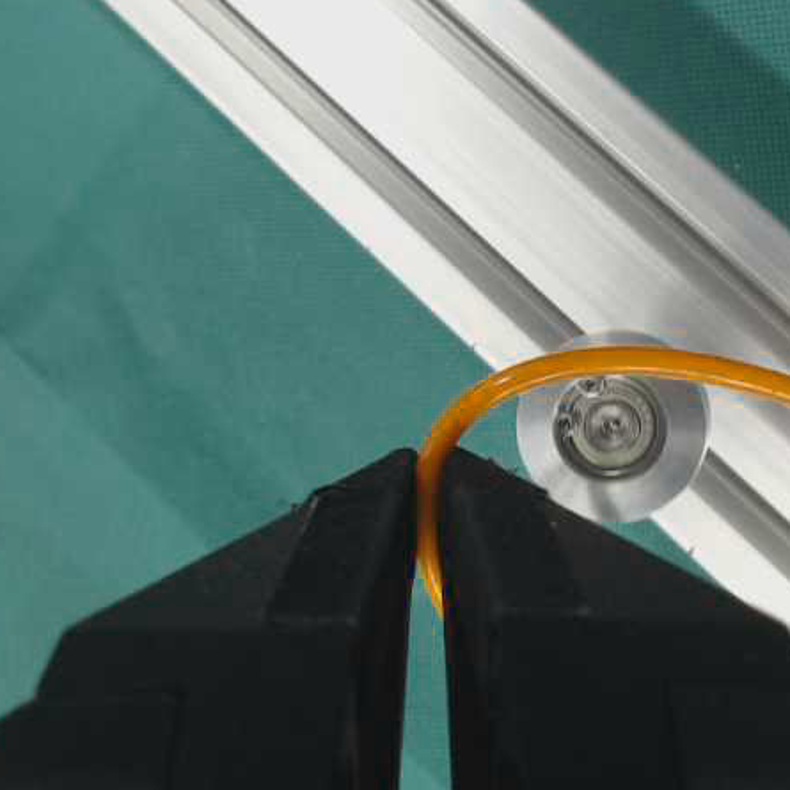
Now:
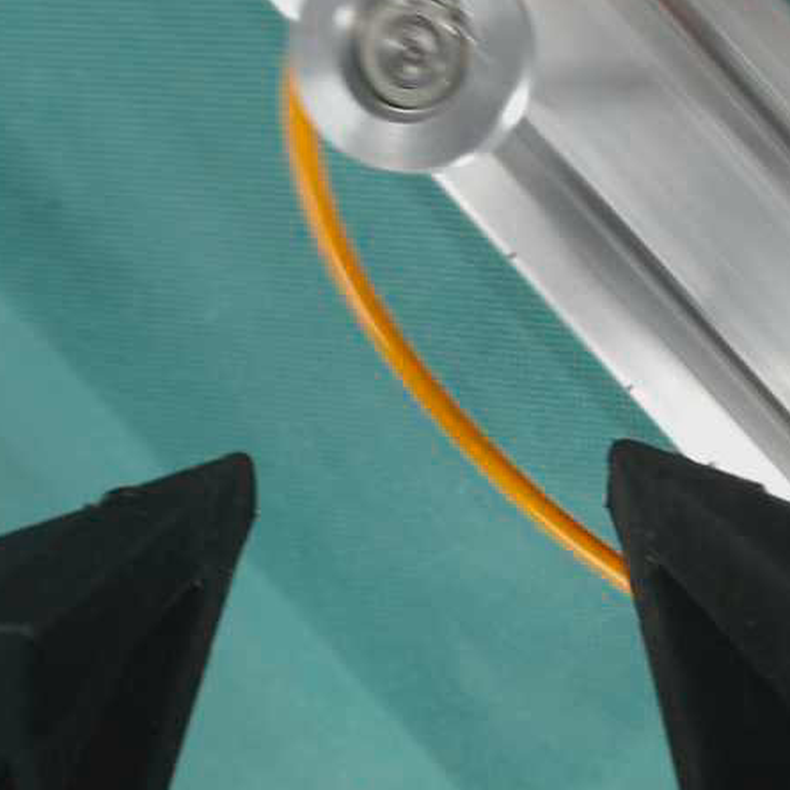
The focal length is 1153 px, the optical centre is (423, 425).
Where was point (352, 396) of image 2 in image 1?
hidden
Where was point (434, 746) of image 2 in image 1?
out of view
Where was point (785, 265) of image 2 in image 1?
out of view
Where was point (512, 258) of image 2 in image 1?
[696, 547]
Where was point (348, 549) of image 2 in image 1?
hidden
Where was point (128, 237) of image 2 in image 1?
hidden
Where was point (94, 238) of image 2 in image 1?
hidden
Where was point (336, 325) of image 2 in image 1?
hidden
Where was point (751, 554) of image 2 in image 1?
on the gripper
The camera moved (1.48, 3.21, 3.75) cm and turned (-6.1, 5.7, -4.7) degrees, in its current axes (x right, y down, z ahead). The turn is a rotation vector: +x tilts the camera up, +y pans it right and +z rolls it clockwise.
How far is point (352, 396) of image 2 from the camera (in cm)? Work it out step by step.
Match in image 1: hidden, so can't triangulate
Depth by eye ≈ 23.9 cm
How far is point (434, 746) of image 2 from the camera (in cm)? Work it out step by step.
Match in image 1: out of view, so can't triangulate
Depth by eye ≈ 25.4 cm
